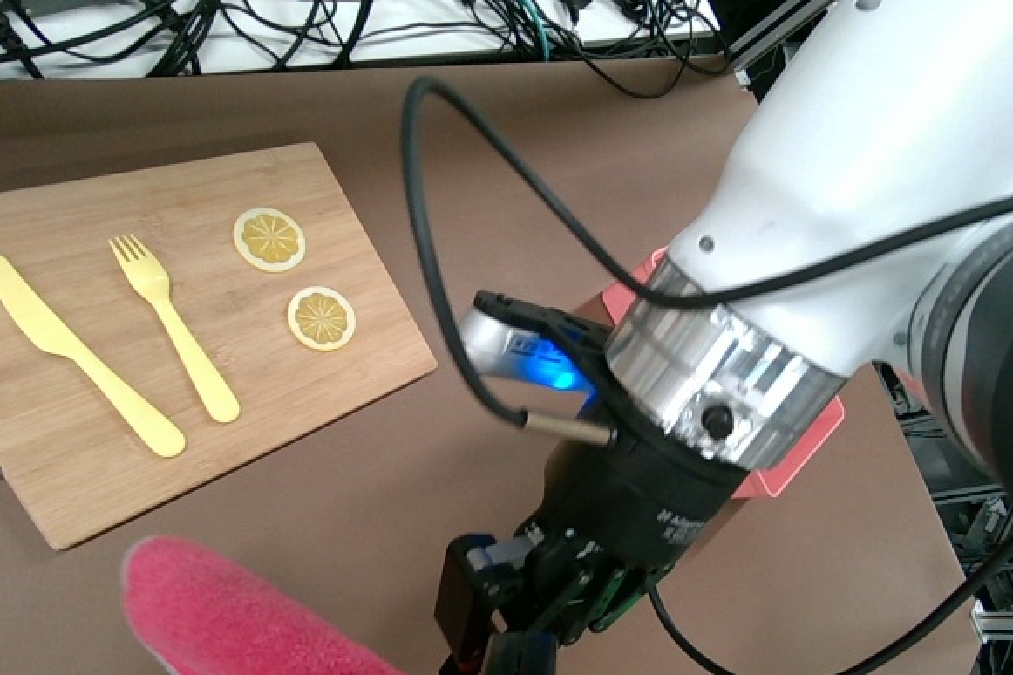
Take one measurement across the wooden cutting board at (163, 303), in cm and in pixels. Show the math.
Actual size: about 24.7 cm
Edge pixels: (102, 177), (242, 465)
Apparent size = sqrt((242 - 102)^2 + (465 - 177)^2) = 320 px
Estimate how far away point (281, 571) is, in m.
0.542
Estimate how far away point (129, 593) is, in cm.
27.7
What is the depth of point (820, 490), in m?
1.087
